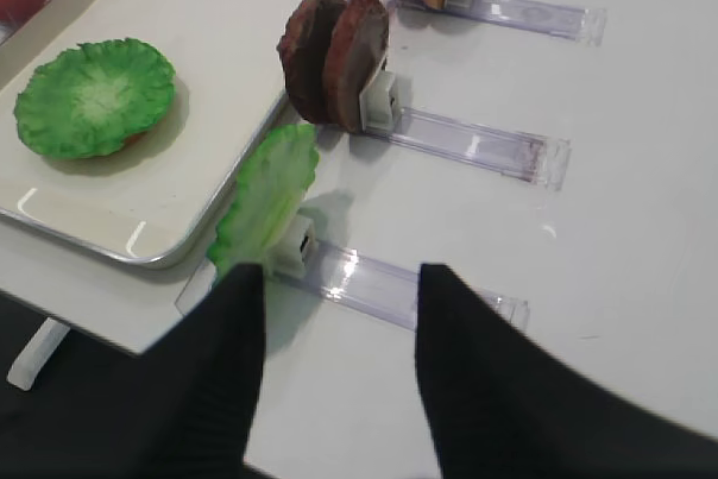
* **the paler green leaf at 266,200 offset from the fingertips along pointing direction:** 6.5 inches.
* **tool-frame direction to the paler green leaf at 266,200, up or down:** Down.
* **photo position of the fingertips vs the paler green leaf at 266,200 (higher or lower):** Lower.
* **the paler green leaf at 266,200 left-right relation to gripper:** Left.
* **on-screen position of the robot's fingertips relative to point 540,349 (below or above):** Above.
